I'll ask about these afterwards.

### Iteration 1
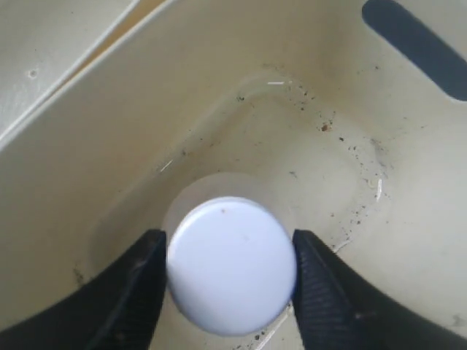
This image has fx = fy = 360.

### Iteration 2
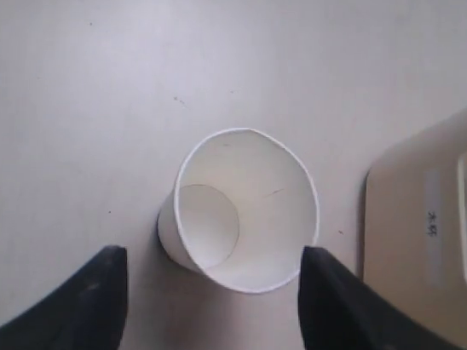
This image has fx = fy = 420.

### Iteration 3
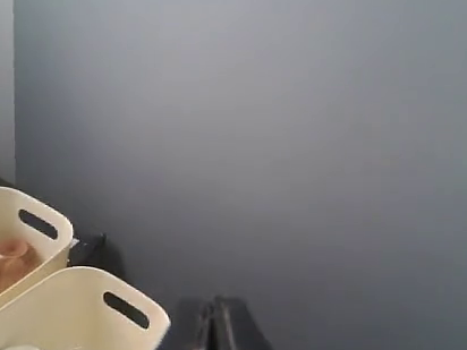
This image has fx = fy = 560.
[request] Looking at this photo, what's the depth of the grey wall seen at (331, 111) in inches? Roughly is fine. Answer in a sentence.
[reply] I'd say 32 inches.
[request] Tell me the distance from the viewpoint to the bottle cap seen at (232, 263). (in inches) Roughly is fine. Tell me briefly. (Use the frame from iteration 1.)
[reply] Approximately 4 inches.
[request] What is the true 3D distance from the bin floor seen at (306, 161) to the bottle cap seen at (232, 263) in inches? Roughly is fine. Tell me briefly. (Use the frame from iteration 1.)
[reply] Roughly 7 inches.
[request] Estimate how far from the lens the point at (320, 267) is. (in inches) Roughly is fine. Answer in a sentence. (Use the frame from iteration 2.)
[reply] The camera is 4 inches from the point at (320, 267).
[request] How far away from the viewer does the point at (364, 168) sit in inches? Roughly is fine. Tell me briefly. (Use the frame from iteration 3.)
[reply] Somewhere near 33 inches.
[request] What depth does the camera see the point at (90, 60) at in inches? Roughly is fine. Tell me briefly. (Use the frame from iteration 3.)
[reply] Roughly 40 inches from the viewpoint.
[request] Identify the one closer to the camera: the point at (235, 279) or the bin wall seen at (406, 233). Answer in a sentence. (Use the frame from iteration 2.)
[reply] That would be the point at (235, 279).
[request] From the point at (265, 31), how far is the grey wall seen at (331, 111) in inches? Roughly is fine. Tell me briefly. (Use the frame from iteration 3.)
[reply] Estimated: 6 inches.
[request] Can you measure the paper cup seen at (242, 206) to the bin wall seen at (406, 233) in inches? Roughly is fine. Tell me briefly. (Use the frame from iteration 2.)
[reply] About 4 inches apart.
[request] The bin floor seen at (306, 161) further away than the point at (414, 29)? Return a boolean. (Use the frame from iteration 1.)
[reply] True
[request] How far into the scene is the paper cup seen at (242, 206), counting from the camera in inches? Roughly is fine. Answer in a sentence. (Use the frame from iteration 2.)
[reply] It's about 10 inches away.
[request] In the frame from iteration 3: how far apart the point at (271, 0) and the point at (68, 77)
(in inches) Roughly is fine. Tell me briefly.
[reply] Just about 19 inches.
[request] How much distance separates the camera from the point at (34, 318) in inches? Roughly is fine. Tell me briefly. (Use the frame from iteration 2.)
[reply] 3 inches from the camera.
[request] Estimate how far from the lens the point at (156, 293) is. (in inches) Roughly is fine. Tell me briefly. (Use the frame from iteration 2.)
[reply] Approximately 10 inches.
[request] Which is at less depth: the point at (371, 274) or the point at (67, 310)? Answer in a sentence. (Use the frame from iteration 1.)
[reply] The point at (67, 310) is closer to the camera.
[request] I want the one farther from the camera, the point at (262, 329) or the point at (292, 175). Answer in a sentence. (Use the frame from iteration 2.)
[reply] That would be the point at (262, 329).
